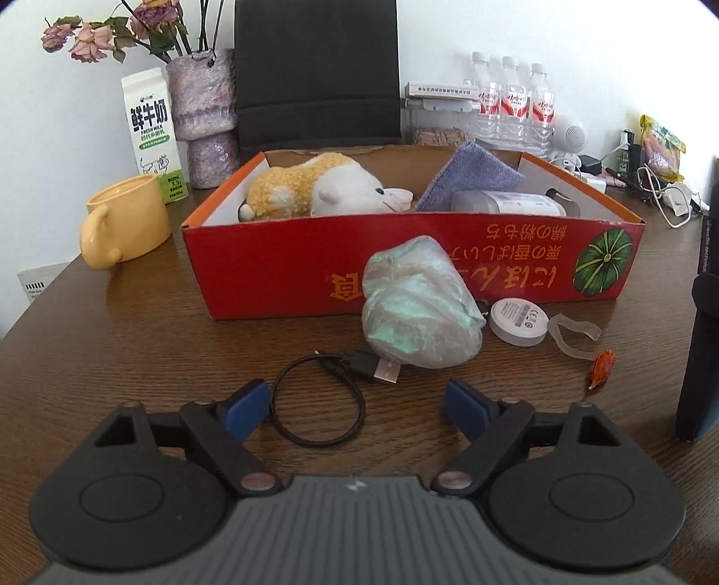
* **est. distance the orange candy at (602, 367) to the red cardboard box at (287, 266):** 19.7 centimeters
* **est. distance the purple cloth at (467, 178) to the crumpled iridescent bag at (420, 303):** 10.5 centimeters
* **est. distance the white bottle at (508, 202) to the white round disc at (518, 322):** 8.1 centimeters
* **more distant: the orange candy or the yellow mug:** the yellow mug
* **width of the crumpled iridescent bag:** 5.4 centimeters
